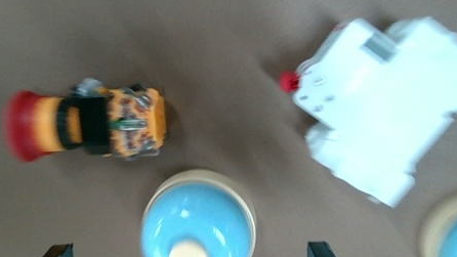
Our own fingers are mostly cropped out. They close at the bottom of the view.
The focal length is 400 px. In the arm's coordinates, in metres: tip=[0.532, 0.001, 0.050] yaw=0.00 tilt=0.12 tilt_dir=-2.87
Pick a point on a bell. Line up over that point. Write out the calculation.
Bell: pixel (197, 232)
Spot straight below the gripper: (200, 219)
Error right in the picture ≈ -0.001 m
Error up in the picture ≈ -0.006 m
Picture right, in the arm's axes = (cos(yaw), sin(yaw)) = (cos(0.00), sin(0.00)) = (1.000, 0.000)
Picture up, in the arm's axes = (-sin(yaw), cos(yaw)) = (0.000, 1.000)
Move = error right * picture right + error up * picture up = -0.001 * (1.000, 0.000) + (-0.006) * (0.000, 1.000) = (-0.001, -0.006) m
Target = tip + move = (0.532, 0.001) + (-0.001, -0.006) = (0.531, -0.005) m
Length of the move = sqrt((-0.001)^2 + (-0.006)^2) = 0.006 m
Lined up to begin with (within 0.02 m)? 0.006 < 0.02, so yes
